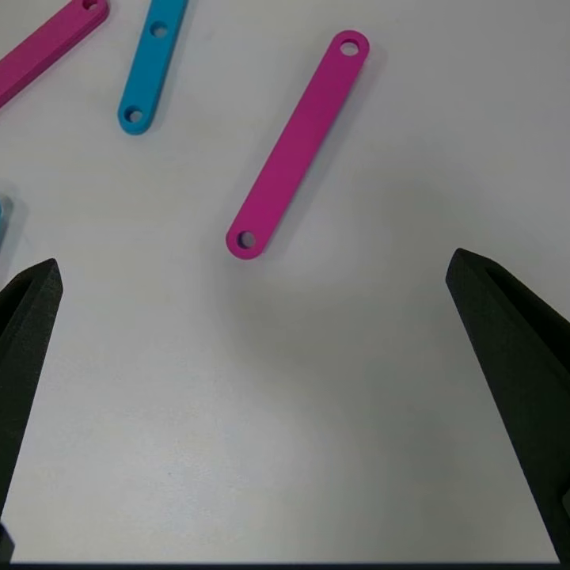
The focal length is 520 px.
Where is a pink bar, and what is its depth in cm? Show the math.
Position in the image: (262, 210)
Edge pixels: (237, 257), (359, 33)
Span in the image = √((359 − 237)² + (257 − 33)²) = 255 px
Real span ≈ 13.0 cm
Distance = focal length × real span ÷ span in the image = 520 × 13.0 ÷ 255 = 26.5 cm
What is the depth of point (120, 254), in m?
0.271
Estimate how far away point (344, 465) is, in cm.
24.2
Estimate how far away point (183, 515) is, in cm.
24.8
